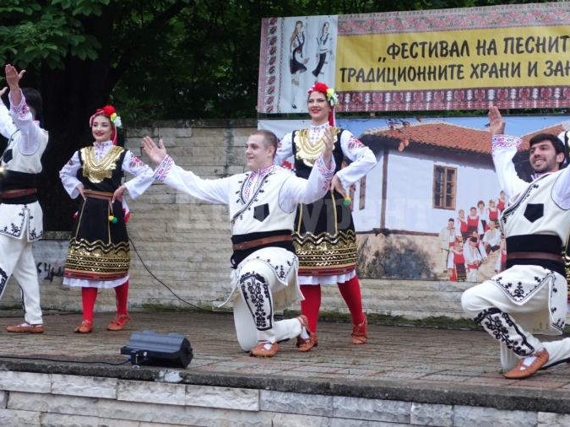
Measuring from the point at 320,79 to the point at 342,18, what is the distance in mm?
630

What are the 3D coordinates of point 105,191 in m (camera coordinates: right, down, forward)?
(-1.49, -0.18, 8.10)

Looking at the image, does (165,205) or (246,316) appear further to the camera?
(165,205)

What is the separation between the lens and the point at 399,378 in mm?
5168

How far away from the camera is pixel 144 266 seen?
10.5 meters

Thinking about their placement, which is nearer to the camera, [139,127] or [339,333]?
[339,333]

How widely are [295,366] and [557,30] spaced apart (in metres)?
4.53

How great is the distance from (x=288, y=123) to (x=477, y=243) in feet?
7.20

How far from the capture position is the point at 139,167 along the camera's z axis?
8.13 meters

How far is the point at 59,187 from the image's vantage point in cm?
1126

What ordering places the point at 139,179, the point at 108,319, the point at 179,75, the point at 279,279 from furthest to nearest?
the point at 179,75, the point at 108,319, the point at 139,179, the point at 279,279

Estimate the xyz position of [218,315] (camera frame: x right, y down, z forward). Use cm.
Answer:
(-69, 105, 1007)

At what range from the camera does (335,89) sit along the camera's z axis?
9484 millimetres

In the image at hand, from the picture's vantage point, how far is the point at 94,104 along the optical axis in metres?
11.2

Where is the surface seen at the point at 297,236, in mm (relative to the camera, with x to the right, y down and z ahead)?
(92, 168, 7047)

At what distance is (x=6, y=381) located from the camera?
5.61 meters

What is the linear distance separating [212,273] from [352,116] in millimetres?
2223

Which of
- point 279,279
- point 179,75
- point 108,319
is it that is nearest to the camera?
point 279,279

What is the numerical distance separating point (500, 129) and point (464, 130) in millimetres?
3499

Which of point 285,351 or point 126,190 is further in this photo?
point 126,190

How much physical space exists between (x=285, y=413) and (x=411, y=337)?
3.28 m

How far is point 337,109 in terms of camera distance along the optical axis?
31.1 feet

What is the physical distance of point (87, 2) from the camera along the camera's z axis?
8.89m
